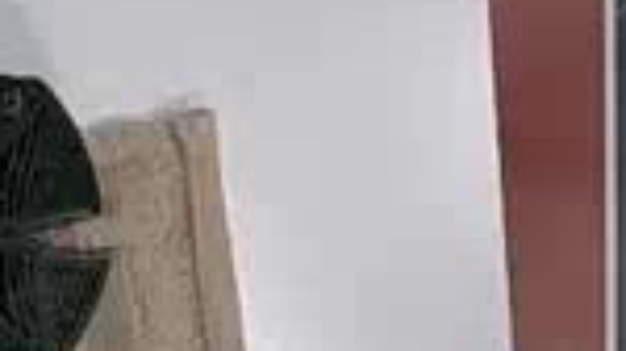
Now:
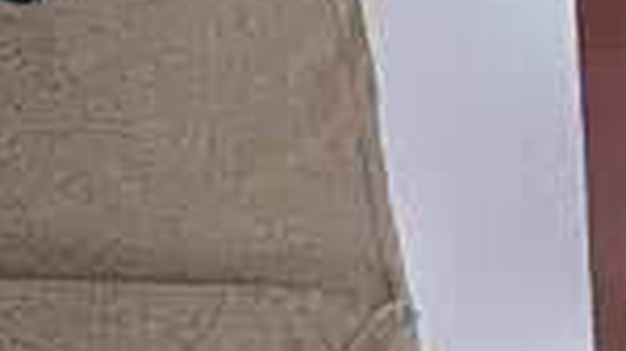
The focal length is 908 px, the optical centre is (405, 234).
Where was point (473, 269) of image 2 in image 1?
out of view
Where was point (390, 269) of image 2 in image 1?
out of view
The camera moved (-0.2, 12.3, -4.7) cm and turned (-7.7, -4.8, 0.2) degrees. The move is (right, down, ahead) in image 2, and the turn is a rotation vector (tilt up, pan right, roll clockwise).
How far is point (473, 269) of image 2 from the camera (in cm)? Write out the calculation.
Same point in image 1: out of view, so can't triangulate
Depth ~ 46.8 cm
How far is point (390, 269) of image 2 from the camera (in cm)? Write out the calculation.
Same point in image 1: out of view, so can't triangulate
Depth ~ 39.8 cm
